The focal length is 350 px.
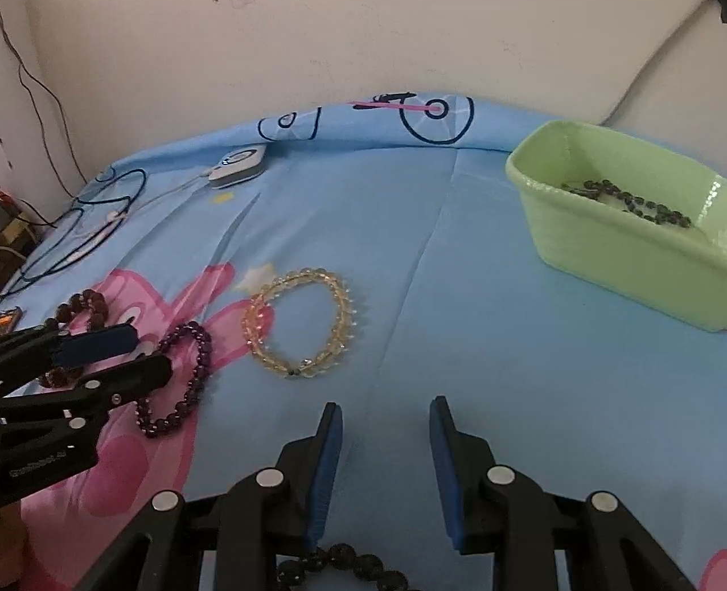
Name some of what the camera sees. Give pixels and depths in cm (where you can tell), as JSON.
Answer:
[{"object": "dark bead strand", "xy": [626, 201]}, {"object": "pale green plastic tray", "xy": [637, 255], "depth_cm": 12.5}, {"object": "black faceted-bead bracelet", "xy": [377, 569]}]

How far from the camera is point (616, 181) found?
0.736 ft

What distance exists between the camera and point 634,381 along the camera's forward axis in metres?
0.12

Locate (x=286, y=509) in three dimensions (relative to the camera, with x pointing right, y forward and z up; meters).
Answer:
(-0.019, 0.068, -0.049)

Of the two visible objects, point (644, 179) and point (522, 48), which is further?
point (522, 48)

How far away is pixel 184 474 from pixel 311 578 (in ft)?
0.23

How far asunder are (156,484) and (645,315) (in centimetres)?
25.1

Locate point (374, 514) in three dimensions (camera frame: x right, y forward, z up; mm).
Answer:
(3, 101, -74)

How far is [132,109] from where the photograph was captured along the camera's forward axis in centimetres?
41.4

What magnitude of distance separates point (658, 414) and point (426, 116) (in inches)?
11.66

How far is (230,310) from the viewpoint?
189mm

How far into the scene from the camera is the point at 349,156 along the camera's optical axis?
0.32m

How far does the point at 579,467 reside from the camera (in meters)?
0.10

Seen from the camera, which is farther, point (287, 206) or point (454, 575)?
point (287, 206)

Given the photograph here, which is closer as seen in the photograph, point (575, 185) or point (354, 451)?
point (354, 451)

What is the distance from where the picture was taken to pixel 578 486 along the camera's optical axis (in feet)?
0.30

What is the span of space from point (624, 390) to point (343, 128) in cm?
32.0

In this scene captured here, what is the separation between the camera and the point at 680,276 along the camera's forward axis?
113 millimetres
